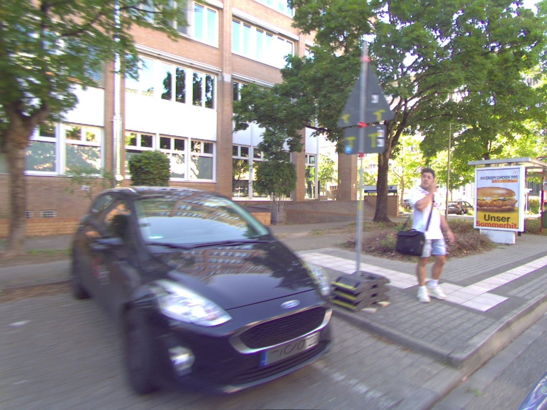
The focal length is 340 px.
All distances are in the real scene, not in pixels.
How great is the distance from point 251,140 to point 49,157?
32.3 ft

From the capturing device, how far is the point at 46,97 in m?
5.94

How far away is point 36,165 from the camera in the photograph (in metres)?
13.9

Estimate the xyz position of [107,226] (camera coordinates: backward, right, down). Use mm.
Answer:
(-3664, -1747, 212)

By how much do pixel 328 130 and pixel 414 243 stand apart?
39.2 ft

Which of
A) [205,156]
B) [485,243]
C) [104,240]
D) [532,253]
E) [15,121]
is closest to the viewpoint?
[104,240]

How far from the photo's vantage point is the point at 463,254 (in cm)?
769

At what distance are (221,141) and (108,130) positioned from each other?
550 cm

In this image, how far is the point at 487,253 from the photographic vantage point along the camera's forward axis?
7859 mm

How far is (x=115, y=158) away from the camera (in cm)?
1471

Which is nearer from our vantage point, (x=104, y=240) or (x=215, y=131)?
(x=104, y=240)

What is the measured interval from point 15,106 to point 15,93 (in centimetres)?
74

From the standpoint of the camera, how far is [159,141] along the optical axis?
63.3ft

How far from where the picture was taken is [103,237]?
11.5 ft

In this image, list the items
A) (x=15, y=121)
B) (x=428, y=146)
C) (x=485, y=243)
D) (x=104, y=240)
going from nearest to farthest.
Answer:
(x=104, y=240) < (x=15, y=121) < (x=485, y=243) < (x=428, y=146)

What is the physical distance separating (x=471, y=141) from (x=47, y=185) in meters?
20.8

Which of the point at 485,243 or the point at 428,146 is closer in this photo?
the point at 485,243

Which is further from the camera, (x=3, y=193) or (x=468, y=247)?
(x=3, y=193)

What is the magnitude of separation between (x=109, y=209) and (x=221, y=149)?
14.7m

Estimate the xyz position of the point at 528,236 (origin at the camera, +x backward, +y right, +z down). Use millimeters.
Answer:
(-11194, 8668, 1048)

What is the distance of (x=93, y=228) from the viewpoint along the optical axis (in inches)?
154

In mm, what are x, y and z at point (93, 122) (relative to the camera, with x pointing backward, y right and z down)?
(-14851, -7691, -3424)

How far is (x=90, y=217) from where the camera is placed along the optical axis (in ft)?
14.2
